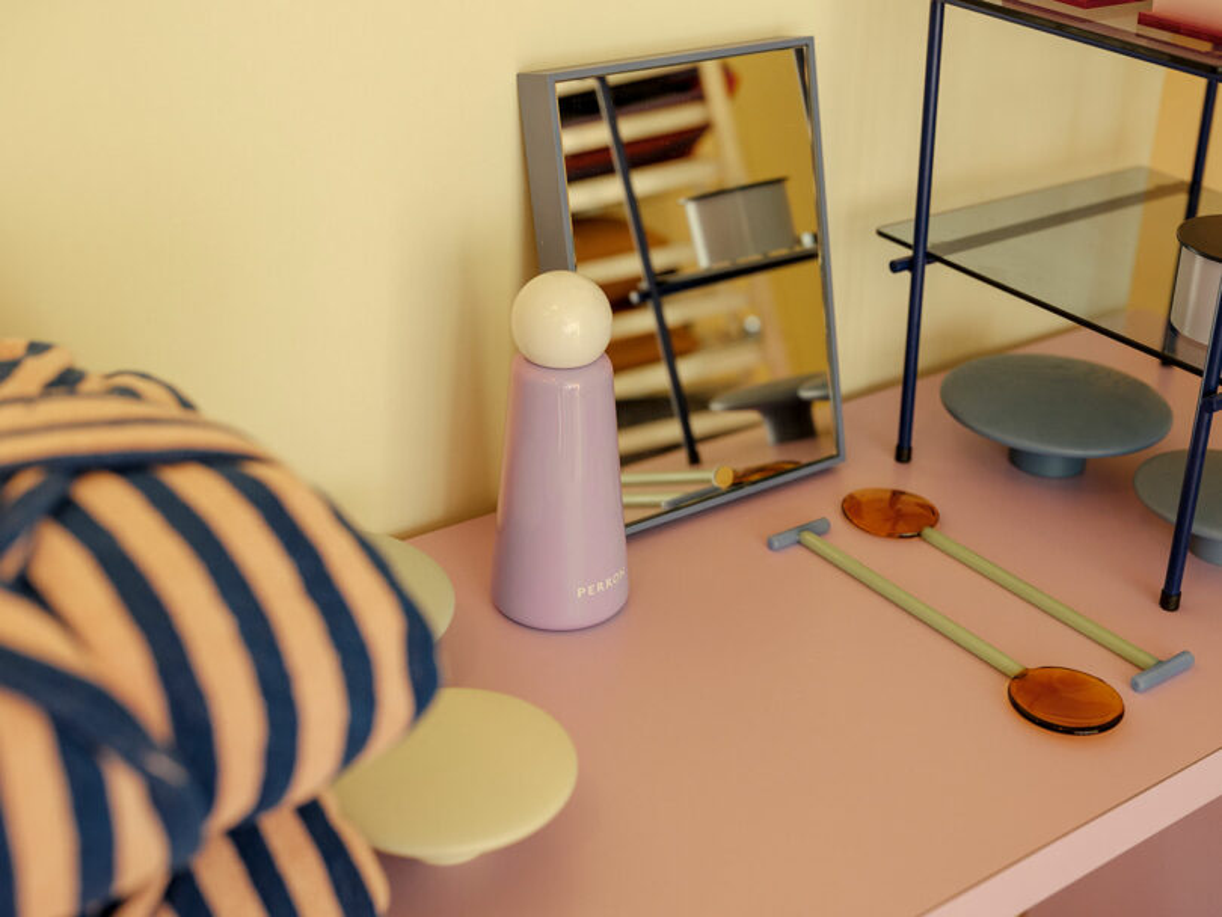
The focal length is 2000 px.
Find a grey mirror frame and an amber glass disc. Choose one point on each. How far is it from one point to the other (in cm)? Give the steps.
Grey mirror frame: pixel (563, 236), depth ~ 115.2 cm
Amber glass disc: pixel (1065, 700), depth ~ 106.7 cm
Difference in the image plane ~ 37.3 cm
Depth difference = 115.2 - 106.7 = 8.5 cm
Total distance = sqrt(difference in the image plane**2 + depth difference**2) = sqrt(37.3**2 + 8.5**2) = 38.3 cm
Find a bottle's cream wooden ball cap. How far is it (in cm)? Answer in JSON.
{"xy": [561, 320], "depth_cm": 104.0}
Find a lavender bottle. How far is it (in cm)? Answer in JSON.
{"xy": [561, 462], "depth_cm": 106.7}
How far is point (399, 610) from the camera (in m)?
0.80
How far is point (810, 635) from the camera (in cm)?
111.8
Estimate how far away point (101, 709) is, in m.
0.73
